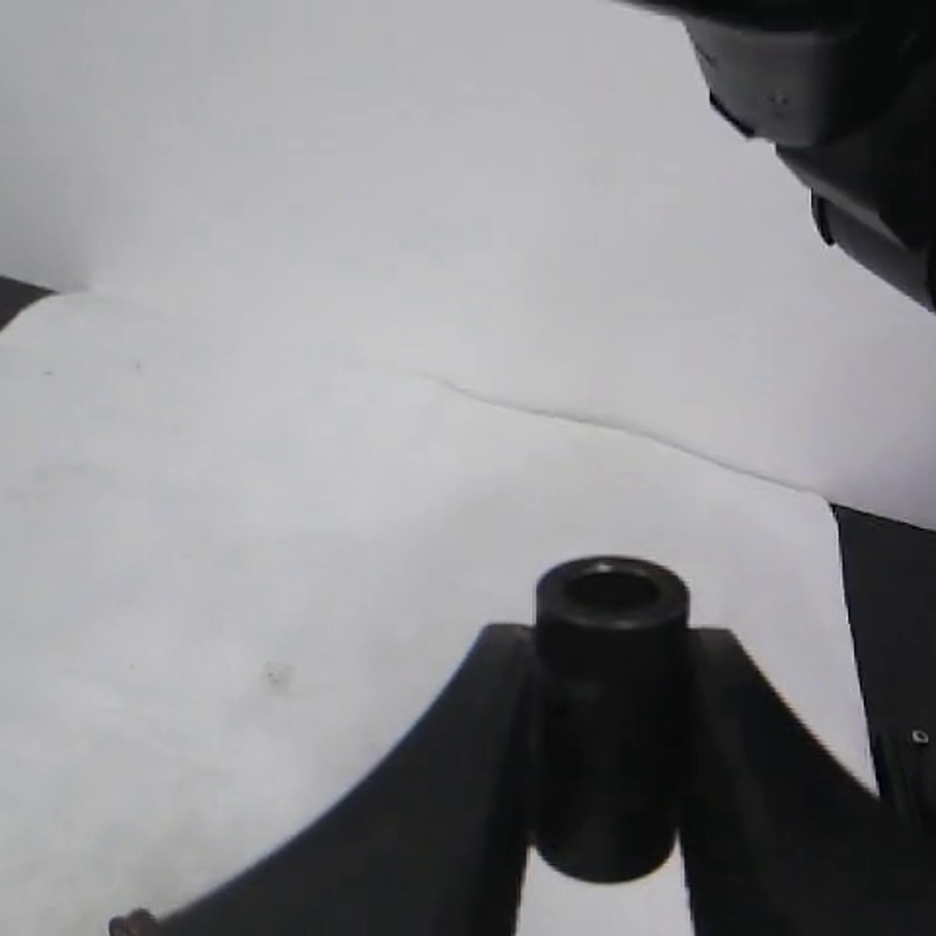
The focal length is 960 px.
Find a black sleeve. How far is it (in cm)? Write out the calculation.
Position in the image: (611, 732)
Edge pixels: (610, 556), (616, 881)
Size in the image = √((616 - 610)² + (881 - 556)²) = 325 px
Physical size ≈ 3.6 cm
Distance from the camera = focal length · physical size / size in the image = 960 · 3.6 / 325 = 10.6 cm
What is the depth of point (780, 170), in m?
0.603
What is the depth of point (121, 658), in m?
0.435
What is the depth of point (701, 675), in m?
0.102
